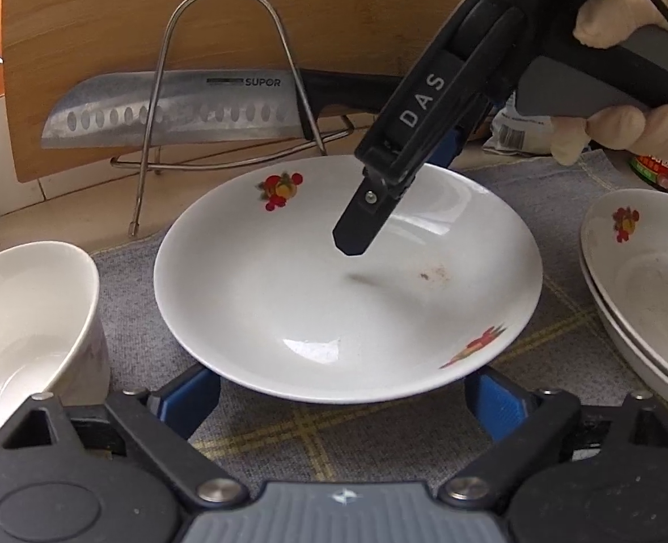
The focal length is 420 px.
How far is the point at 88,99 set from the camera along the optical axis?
20.8 cm

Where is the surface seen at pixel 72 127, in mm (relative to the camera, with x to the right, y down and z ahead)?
(-157, -85, 209)

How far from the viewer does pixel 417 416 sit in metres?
0.157

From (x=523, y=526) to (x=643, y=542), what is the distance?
0.061ft

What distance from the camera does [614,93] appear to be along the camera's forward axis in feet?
0.465

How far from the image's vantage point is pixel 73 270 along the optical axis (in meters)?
0.158

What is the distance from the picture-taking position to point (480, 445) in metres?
0.144

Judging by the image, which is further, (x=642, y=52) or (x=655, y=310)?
(x=655, y=310)

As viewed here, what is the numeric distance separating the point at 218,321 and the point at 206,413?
46 mm

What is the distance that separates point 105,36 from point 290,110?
0.132 metres

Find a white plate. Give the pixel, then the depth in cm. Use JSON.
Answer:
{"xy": [291, 293], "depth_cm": 18.8}

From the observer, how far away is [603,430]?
8.0cm

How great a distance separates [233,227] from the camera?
7.93 inches

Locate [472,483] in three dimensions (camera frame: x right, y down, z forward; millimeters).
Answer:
(22, 35, 61)

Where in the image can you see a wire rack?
(156, 96)

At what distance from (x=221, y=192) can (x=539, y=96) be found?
157mm

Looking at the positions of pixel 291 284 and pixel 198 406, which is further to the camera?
pixel 291 284

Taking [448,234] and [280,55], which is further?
[280,55]

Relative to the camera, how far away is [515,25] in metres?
0.122
